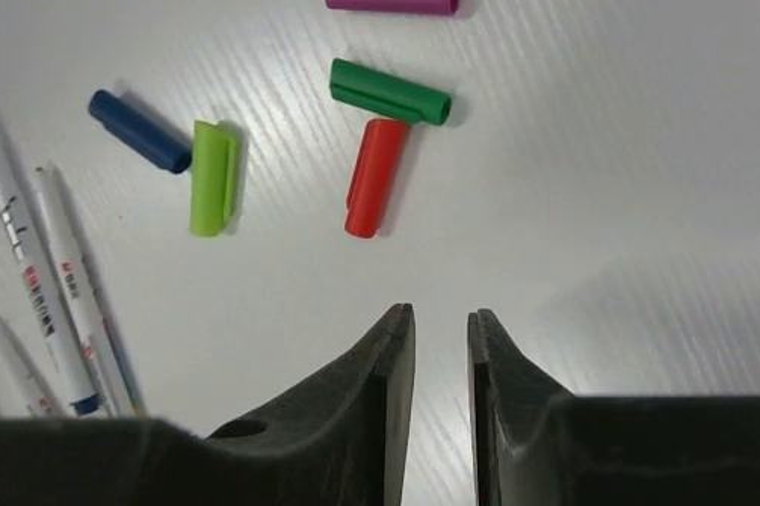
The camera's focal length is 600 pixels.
Operator: To place the blue cap at pixel (129, 124) at the red pen cap at pixel (384, 138), which direction across the image would it travel, left or right?
A: right
B: left
Robot: A
Operator: i'm wondering: would 4 cm forward take the fingertips past the red pen cap at pixel (384, 138)?
A: No
B: Yes
Robot: A
